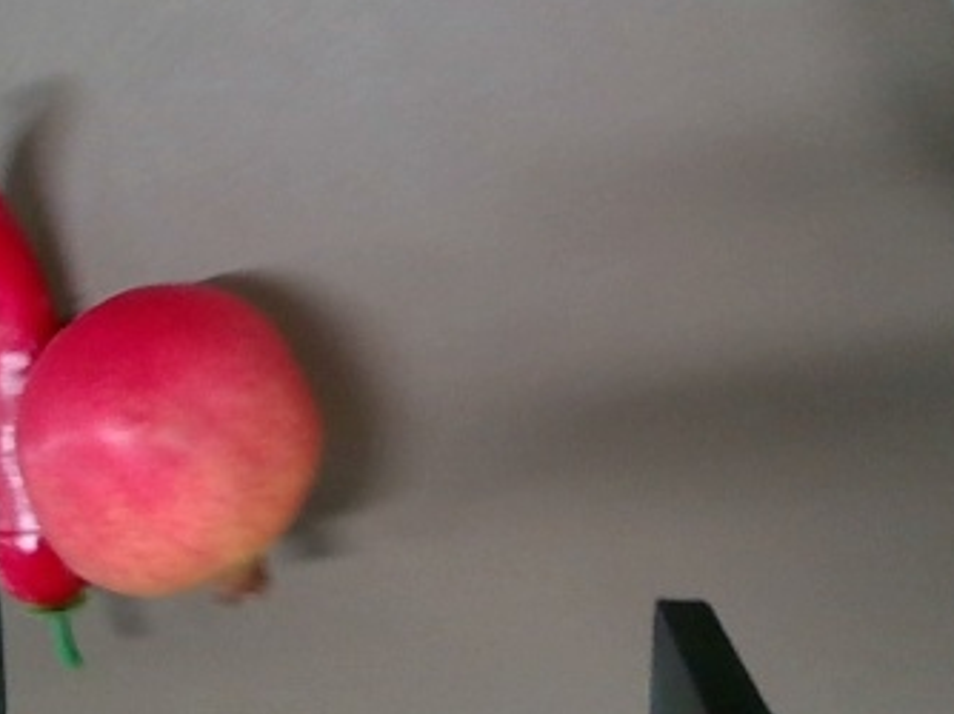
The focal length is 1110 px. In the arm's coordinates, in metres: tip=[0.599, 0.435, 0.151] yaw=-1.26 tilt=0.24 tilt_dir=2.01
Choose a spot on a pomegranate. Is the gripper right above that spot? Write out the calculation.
Pomegranate: at (172, 435)
Going straight down, the gripper lands at: (490, 354)
Gap right in the image: about -0.064 m
Gap up in the image: about -0.003 m
Image right, in the arm's axes = (cos(yaw), sin(yaw)) = (cos(-1.26), sin(-1.26)) = (0.306, -0.952)
Image up, in the arm's axes = (-sin(yaw), cos(yaw)) = (0.952, 0.306)
Move = gap right * image right + gap up * image up = -0.064 * (0.306, -0.952) + (-0.003) * (0.952, 0.306) = (-0.022, 0.060) m
New position = tip + move = (0.599, 0.435) + (-0.022, 0.060) = (0.577, 0.495) m
Distance to move = sqrt((-0.022)^2 + 0.060^2) = 0.064 m
Lined up (within 0.02 m)? 0.064 >= 0.02, so no
